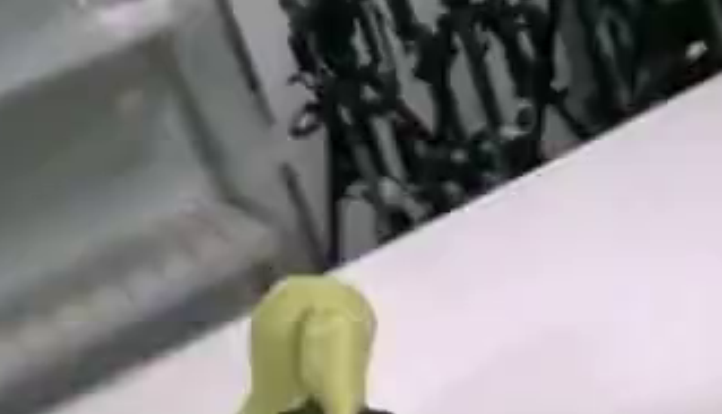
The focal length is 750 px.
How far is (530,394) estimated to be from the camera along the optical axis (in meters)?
0.405

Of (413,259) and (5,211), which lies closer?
(413,259)

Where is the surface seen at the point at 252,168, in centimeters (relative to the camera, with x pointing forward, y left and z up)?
(114.6, 17.0, 5.9)

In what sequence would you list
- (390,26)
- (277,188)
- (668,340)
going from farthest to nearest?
1. (390,26)
2. (277,188)
3. (668,340)

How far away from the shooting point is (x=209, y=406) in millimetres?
514

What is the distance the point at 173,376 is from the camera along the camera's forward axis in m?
0.581

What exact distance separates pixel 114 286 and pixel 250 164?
28.0cm

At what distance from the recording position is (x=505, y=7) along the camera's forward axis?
1.515 meters

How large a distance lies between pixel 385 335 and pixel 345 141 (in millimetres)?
866

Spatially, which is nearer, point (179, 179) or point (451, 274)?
point (451, 274)

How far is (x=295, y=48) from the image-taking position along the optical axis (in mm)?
1396

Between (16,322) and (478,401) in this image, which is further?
(16,322)

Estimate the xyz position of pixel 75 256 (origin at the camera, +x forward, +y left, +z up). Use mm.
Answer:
(1348, 533, -92)

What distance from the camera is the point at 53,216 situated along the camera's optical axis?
4.357 feet

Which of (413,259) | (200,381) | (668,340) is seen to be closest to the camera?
(668,340)

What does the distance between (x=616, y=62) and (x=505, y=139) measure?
0.256m

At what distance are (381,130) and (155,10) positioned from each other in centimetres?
41.2

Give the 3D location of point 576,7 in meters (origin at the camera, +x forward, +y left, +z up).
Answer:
(1.525, -0.415, 0.388)

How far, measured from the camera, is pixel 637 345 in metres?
0.417

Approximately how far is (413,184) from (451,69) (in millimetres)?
293

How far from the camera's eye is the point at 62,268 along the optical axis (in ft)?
4.361

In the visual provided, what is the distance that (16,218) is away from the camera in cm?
130.3

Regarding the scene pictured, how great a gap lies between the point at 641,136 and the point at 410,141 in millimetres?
491
